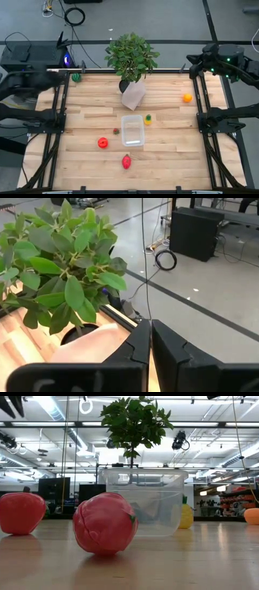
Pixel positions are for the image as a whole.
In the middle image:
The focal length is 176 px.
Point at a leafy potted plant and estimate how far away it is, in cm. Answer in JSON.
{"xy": [56, 268], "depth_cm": 23.9}
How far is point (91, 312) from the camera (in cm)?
25.0
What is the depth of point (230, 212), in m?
2.46
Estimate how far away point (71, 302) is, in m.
0.23
